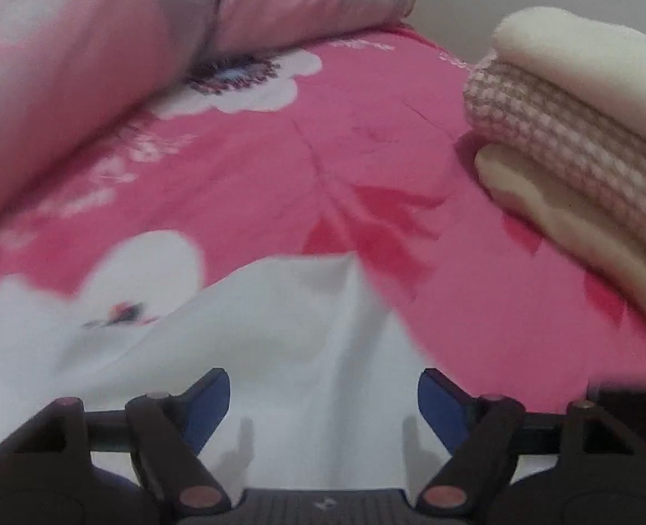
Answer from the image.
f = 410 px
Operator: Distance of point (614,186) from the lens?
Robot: 225 millimeters
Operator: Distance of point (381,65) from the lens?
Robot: 495 millimeters
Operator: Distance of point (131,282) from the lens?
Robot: 256 millimeters
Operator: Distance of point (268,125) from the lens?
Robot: 384 millimeters
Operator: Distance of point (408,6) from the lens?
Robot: 606 millimeters
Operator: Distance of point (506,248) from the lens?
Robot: 289 millimeters
